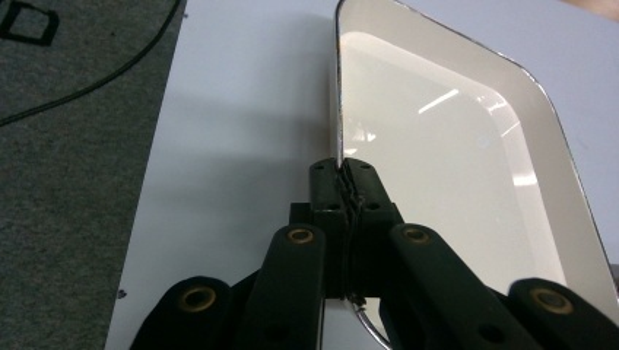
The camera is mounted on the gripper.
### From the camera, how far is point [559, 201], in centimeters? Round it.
17 centimeters

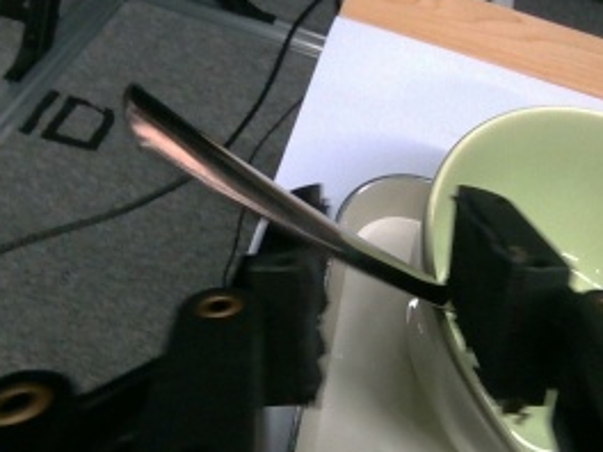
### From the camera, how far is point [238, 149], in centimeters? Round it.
99 centimeters

